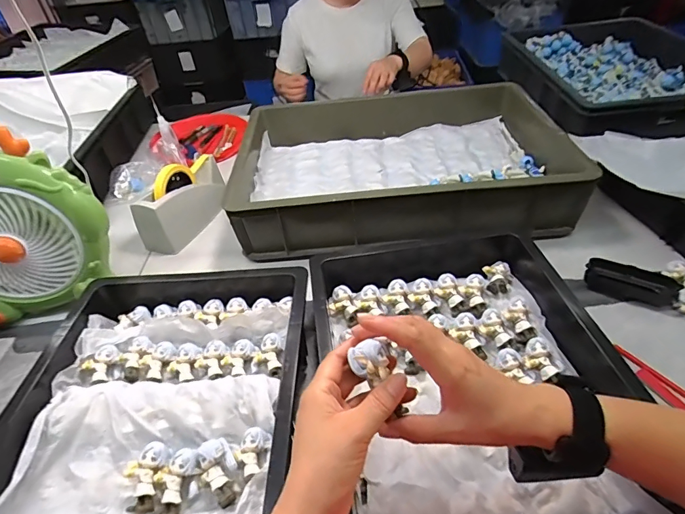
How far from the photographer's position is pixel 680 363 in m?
0.49

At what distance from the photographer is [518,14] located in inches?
58.68

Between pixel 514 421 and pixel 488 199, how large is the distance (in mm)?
426

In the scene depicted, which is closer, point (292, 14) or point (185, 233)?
point (185, 233)

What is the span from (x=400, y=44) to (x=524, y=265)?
0.81m

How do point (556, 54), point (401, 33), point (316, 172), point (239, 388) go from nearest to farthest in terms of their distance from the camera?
point (239, 388)
point (316, 172)
point (556, 54)
point (401, 33)

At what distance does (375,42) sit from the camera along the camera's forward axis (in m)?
1.14

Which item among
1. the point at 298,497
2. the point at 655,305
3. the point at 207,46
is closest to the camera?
the point at 298,497

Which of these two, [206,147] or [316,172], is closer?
[316,172]

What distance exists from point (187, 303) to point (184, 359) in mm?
84

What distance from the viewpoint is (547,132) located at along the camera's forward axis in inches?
28.09

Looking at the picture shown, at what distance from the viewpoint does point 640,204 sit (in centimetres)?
59.6

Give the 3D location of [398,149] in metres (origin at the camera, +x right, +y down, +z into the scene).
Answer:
(0.118, -0.224, 0.869)

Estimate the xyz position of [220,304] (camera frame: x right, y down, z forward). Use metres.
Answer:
(-0.167, 0.065, 0.571)

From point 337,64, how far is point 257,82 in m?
1.01

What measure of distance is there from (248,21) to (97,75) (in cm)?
102.0

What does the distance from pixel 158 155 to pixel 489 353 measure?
0.80 meters

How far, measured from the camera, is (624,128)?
2.279 feet

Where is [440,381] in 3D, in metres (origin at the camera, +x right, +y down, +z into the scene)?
(0.072, 0.092, 0.307)

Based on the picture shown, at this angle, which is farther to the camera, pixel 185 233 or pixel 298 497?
pixel 185 233

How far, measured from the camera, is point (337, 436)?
27.5 centimetres

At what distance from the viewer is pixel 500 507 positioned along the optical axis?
1.258 ft

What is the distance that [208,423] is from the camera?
0.45m
